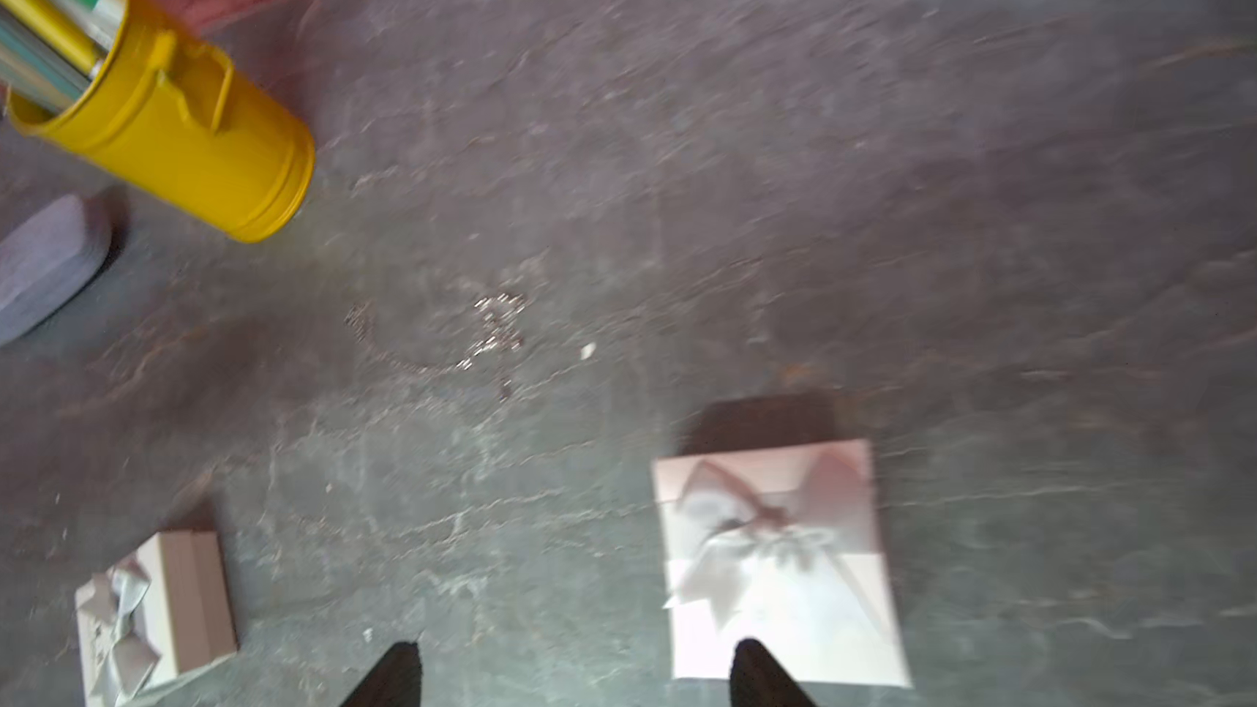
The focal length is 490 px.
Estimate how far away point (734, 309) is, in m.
0.228
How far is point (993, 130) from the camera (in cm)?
20.4
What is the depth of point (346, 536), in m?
0.279
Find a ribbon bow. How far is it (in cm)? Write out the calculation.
Location: (119, 588)
Endpoints: (110, 569), (130, 699)
Span in pixels = √((130 - 110)² + (699 - 569)²) = 132 px
Actual span ≈ 6.9 cm
Distance from the camera = focal length × actual span / span in pixels = 490 × 6.9 / 132 = 25.6 cm
